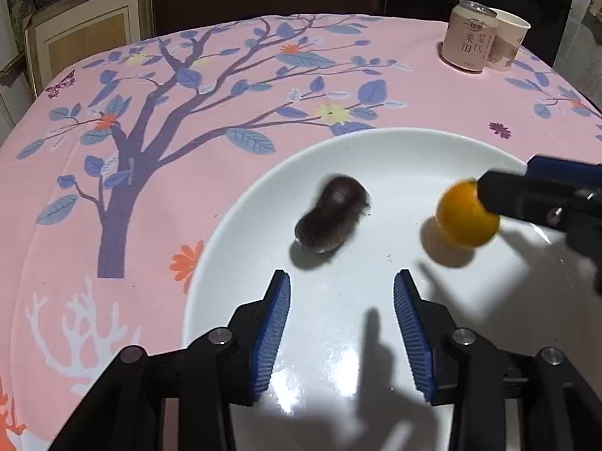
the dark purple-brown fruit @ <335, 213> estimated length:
4.3 centimeters.
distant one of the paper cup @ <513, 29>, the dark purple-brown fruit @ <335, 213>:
The paper cup.
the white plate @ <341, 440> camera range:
10.9 centimeters.
